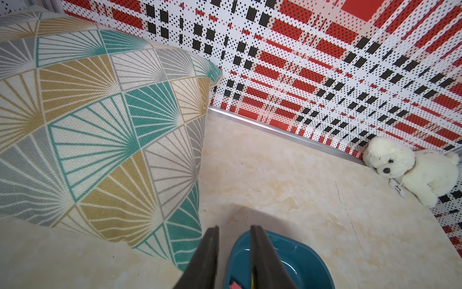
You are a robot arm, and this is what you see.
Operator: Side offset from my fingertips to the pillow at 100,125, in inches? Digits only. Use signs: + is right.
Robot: -5.5
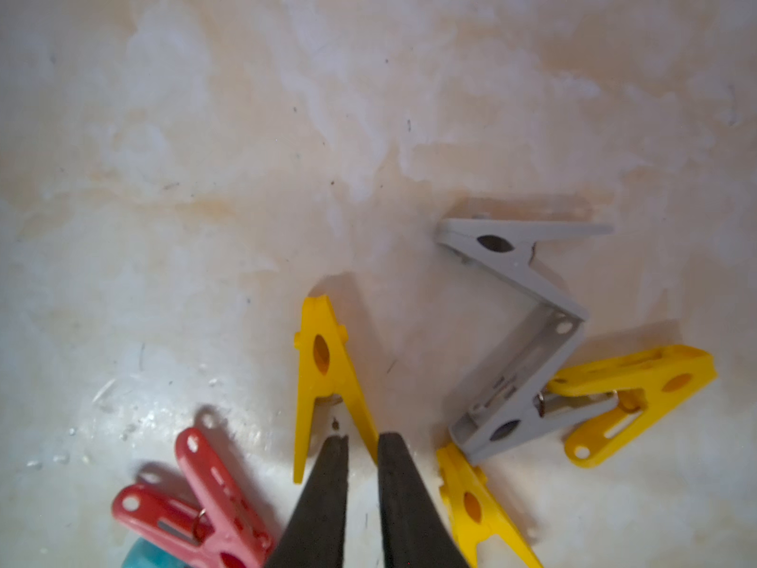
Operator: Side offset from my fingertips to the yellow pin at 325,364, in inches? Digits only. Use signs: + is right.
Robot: -0.6
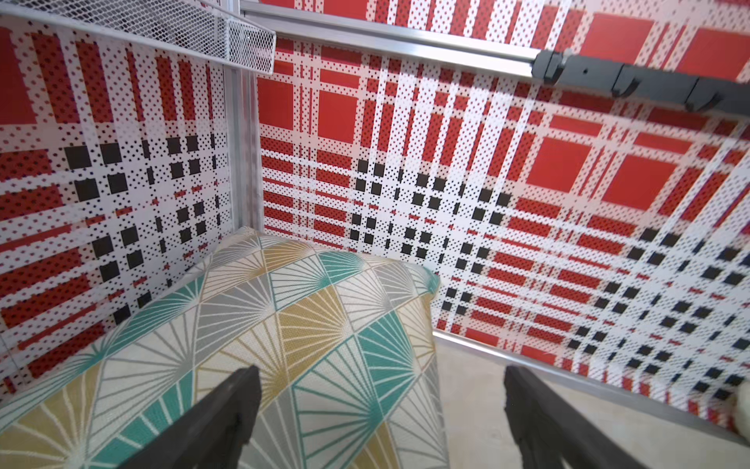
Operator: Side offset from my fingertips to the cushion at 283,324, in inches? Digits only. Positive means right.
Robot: -3.6
